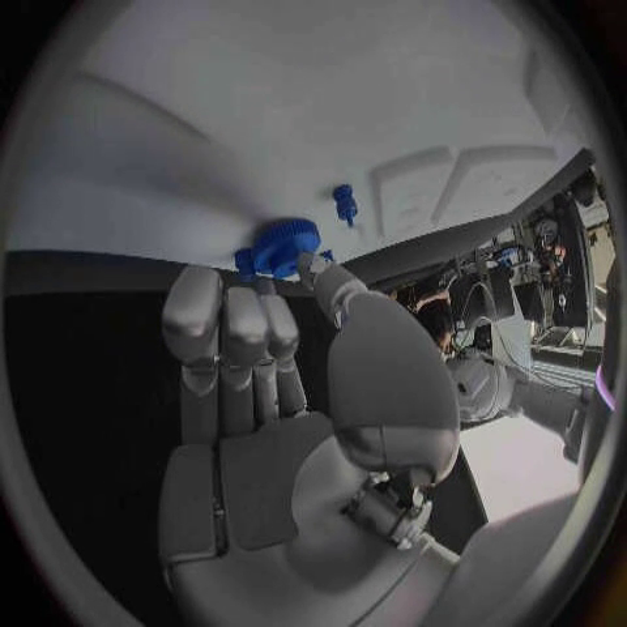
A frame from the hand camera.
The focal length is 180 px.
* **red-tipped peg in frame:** NO.
* **camera depth of the small blue peg seen at (344,199):** 10.2 cm.
* **additional distance the gear seen at (285,247) beyond point (297,166):** 5.2 cm.
